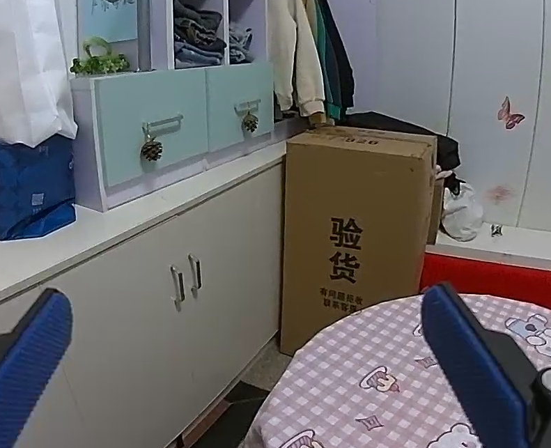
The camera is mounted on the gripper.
* **the round table at (x=381, y=400) to the spot at (x=175, y=266) dist:** 0.624 meters
* **the white counter at (x=33, y=254) depth value:** 0.701 meters
* **range to the spot at (x=497, y=345):** 0.086 meters
* **direct distance the spot at (x=218, y=265)–the spot at (x=497, y=345):** 1.098 meters
* **real distance the white counter at (x=33, y=254) to the spot at (x=345, y=91):** 1.251 meters
* **lens-to-spot at (x=5, y=12) distance:** 0.626 meters
* **d(the spot at (x=5, y=12), the spot at (x=48, y=201)):** 0.404 meters
